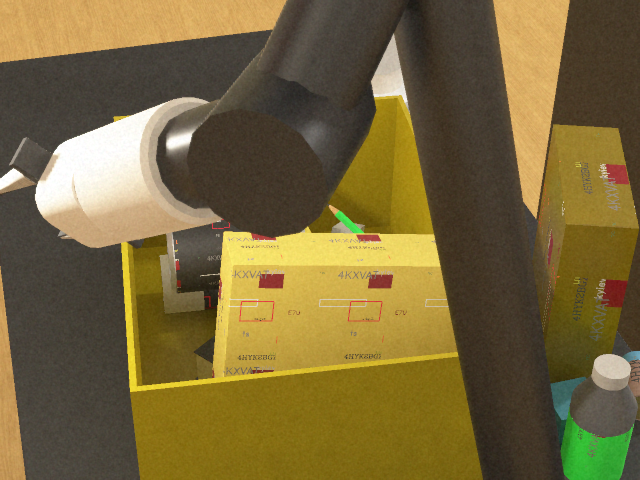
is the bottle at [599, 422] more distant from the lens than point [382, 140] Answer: no
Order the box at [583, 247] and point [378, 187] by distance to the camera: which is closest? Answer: the box at [583, 247]
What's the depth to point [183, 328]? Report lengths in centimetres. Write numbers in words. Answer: one hundred twenty centimetres
